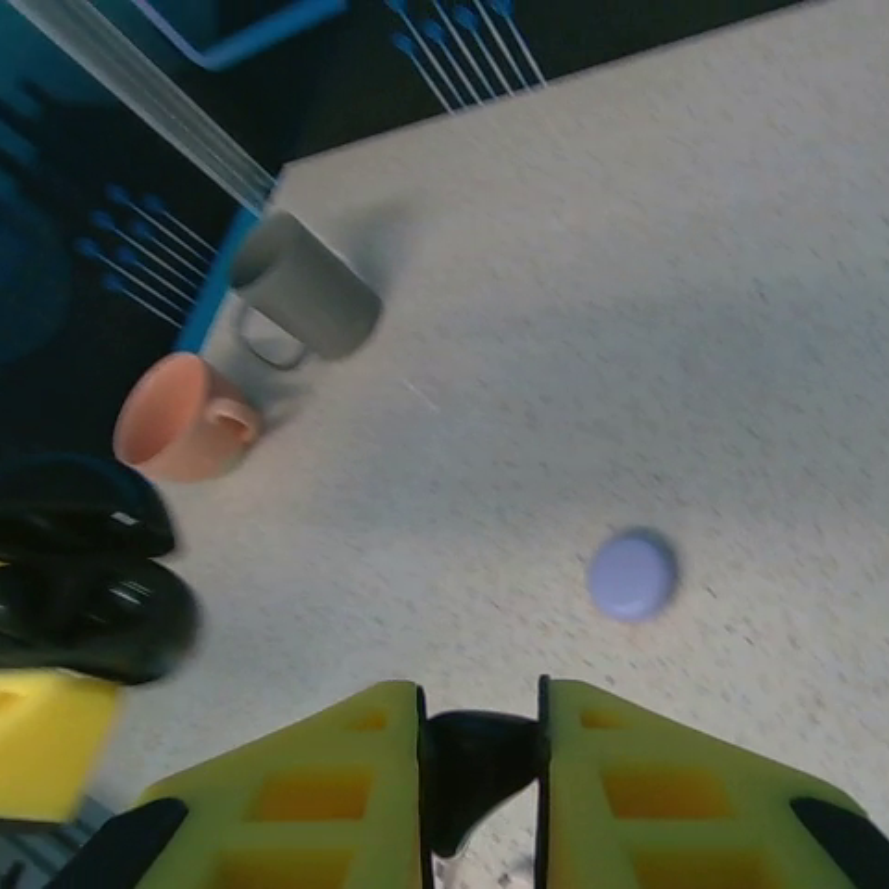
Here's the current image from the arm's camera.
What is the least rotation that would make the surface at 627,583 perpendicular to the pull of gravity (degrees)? 2
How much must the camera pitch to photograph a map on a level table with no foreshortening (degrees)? 45
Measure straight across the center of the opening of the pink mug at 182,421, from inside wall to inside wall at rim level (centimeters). 11.0
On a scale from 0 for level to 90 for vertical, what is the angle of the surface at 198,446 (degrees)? 80
